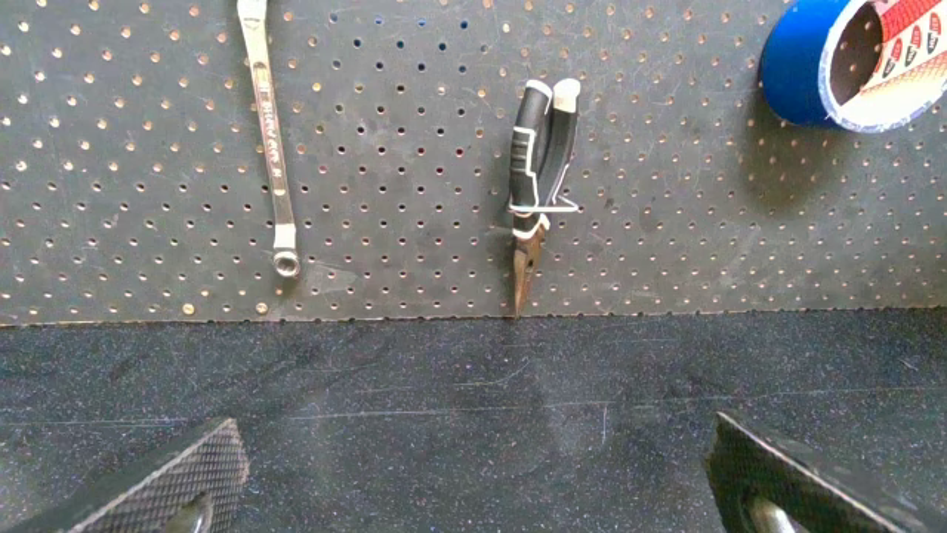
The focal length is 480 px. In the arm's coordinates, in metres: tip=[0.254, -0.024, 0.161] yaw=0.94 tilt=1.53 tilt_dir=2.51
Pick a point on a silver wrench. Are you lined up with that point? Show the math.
Silver wrench: at (255, 28)
Going straight down, the gripper lands: below the picture
Offset right in the picture ≈ -0.133 m
Offset up in the picture ≈ 0.213 m
Picture right, in the arm's axes = (cos(yaw), sin(yaw)) = (cos(0.94), sin(0.94)) = (0.590, 0.808)
Picture up, in the arm's axes = (-sin(yaw), cos(yaw)) = (-0.808, 0.590)
Move = offset right * picture right + offset up * picture up = -0.133 * (0.590, 0.808) + 0.213 * (-0.808, 0.590) = (-0.251, 0.018) m
Target = tip + move = (0.254, -0.024) + (-0.251, 0.018) = (0.003, -0.006) m
Distance to move = sqrt((-0.251)^2 + 0.018^2) = 0.252 m
Lined up (within 0.02 m)? 0.252 >= 0.02, so no
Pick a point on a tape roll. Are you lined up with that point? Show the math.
Tape roll: at (853, 65)
Going straight down, the gripper lands: below the picture
Offset right in the picture ≈ 0.234 m
Offset up in the picture ≈ 0.290 m
Picture right, in the arm's axes = (cos(yaw), sin(yaw)) = (cos(0.94), sin(0.94)) = (0.590, 0.808)
Picture up, in the arm's axes = (-sin(yaw), cos(yaw)) = (-0.808, 0.590)
Move = offset right * picture right + offset up * picture up = 0.234 * (0.590, 0.808) + 0.290 * (-0.808, 0.590) = (-0.096, 0.360) m
Target = tip + move = (0.254, -0.024) + (-0.096, 0.360) = (0.158, 0.336) m
Distance to move = sqrt((-0.096)^2 + 0.360^2) = 0.373 m
Lined up (within 0.02 m)? 0.373 >= 0.02, so no
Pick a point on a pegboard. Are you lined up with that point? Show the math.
Pegboard: at (750, 213)
Going straight down, the gripper lands: below the picture
Offset right in the picture ≈ 0.203 m
Offset up in the picture ≈ 0.283 m
Picture right, in the arm's axes = (cos(yaw), sin(yaw)) = (cos(0.94), sin(0.94)) = (0.590, 0.808)
Picture up, in the arm's axes = (-sin(yaw), cos(yaw)) = (-0.808, 0.590)
Move = offset right * picture right + offset up * picture up = 0.203 * (0.590, 0.808) + 0.283 * (-0.808, 0.590) = (-0.109, 0.331) m
Target = tip + move = (0.254, -0.024) + (-0.109, 0.331) = (0.145, 0.307) m
Distance to move = sqrt((-0.109)^2 + 0.331^2) = 0.348 m
Lined up (within 0.02 m)? 0.348 >= 0.02, so no
